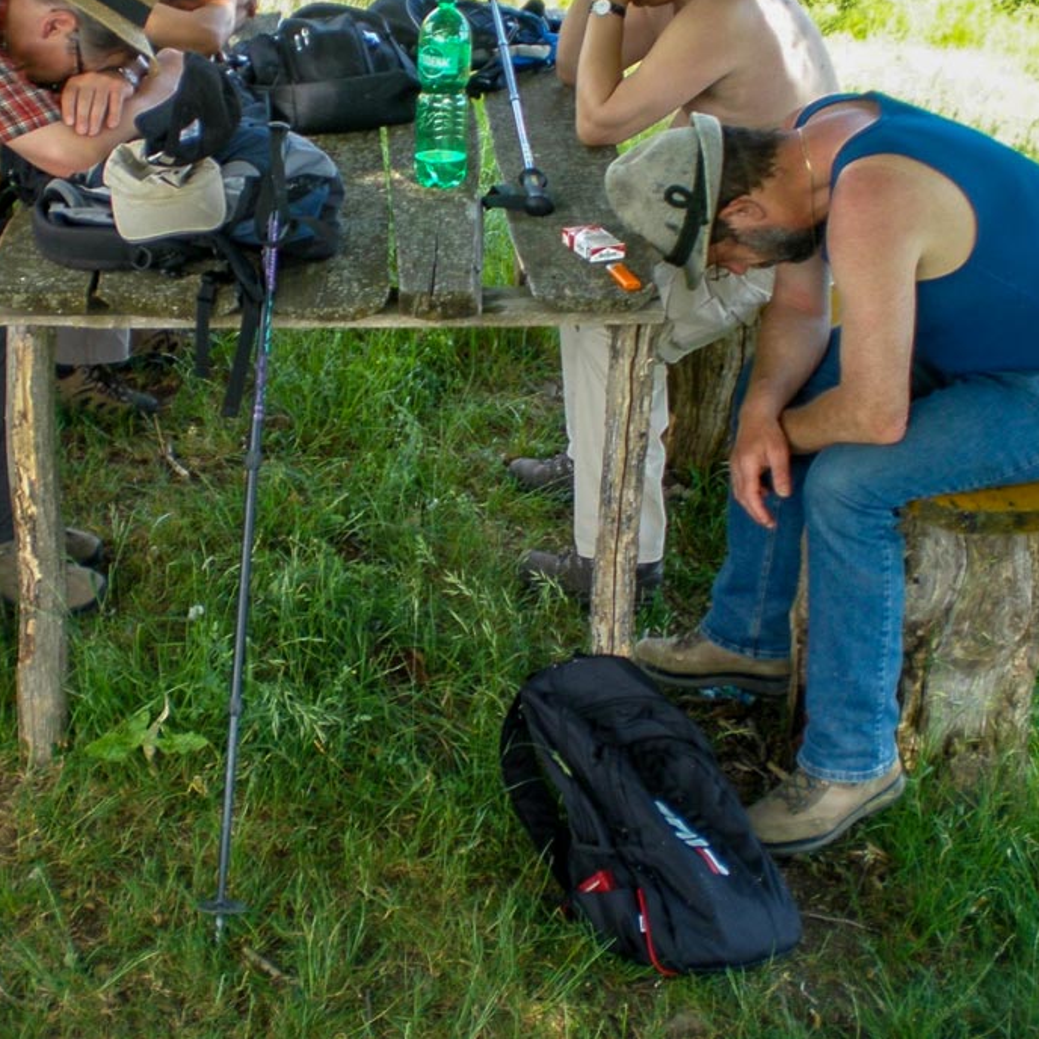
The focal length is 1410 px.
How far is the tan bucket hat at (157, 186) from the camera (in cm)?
246.5
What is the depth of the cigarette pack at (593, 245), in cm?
278.3
